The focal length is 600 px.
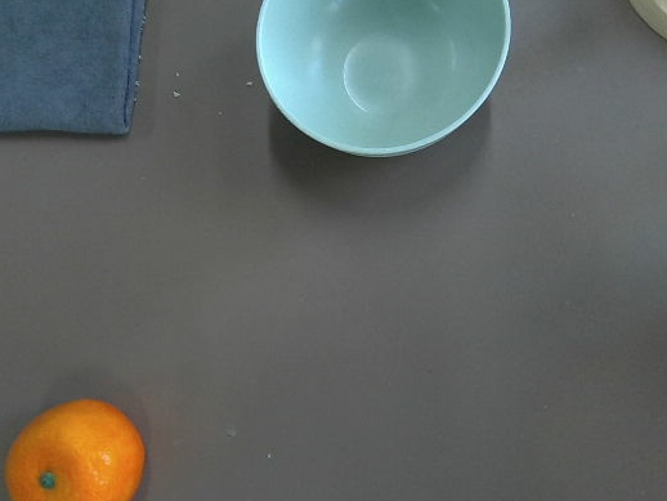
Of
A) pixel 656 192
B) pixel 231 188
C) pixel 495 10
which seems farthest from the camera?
pixel 231 188

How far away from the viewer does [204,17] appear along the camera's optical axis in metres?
0.395

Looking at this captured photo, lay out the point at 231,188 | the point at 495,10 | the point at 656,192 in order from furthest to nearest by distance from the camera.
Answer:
the point at 231,188 → the point at 656,192 → the point at 495,10

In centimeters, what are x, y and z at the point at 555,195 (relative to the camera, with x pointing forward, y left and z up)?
(34.6, -12.9, 3.2)

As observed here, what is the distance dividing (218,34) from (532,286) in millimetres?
256

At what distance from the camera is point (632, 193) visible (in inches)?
13.34

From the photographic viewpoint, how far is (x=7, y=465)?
1.086 ft

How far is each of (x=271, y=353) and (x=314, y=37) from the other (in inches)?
7.54

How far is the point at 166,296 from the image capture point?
0.377m

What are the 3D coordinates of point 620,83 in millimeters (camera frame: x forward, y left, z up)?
(347, -168, 98)

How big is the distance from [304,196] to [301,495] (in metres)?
0.178

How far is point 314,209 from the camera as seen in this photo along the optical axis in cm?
36.8

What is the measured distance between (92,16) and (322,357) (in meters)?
0.271

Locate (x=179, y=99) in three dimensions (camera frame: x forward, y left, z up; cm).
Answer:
(39.1, 10.1, 9.9)

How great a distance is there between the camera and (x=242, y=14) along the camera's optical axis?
15.38 inches

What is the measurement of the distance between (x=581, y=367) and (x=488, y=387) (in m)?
0.052

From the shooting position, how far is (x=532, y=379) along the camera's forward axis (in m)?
0.336

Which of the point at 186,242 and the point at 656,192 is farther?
the point at 186,242

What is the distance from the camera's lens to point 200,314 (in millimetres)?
372

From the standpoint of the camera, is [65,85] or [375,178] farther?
[65,85]

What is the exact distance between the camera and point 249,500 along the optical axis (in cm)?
35.4

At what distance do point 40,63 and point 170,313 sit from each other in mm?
190

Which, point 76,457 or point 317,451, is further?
point 317,451
